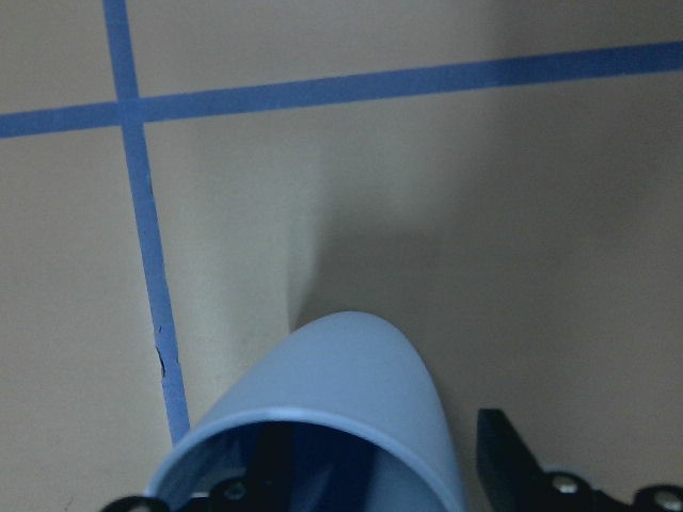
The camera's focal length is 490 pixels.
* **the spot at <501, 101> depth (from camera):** 7.2 inches
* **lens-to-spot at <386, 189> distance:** 7.7 inches
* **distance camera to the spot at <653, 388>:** 7.8 inches
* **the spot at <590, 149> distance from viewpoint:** 7.2 inches
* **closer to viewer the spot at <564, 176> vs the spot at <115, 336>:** the spot at <564, 176>
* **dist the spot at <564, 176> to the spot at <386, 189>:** 2.6 inches
